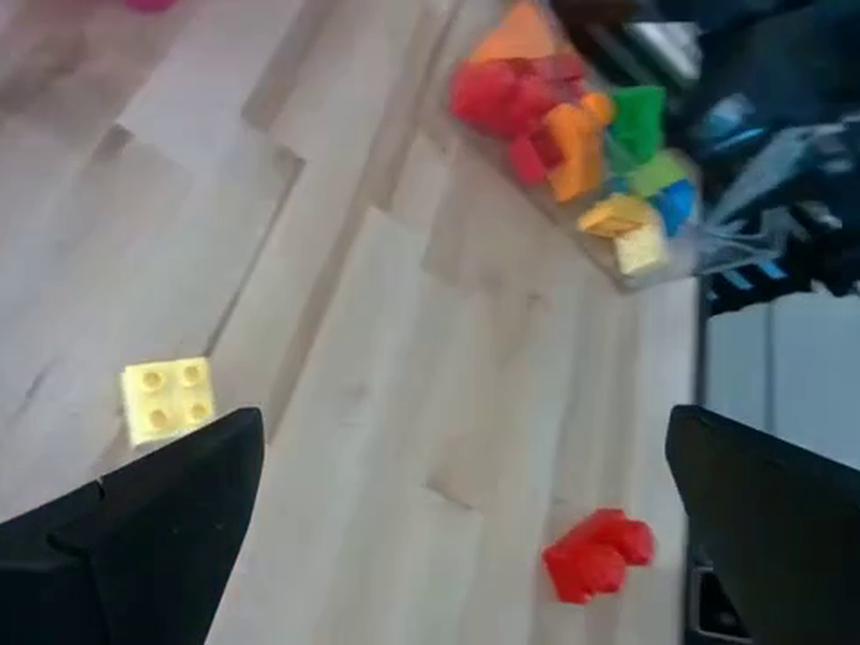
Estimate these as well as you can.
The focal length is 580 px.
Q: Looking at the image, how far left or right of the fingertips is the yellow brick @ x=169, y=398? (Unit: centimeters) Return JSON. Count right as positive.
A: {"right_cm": -11.1}
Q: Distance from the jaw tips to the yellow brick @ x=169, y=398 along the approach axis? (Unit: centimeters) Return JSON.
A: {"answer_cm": 11.5}
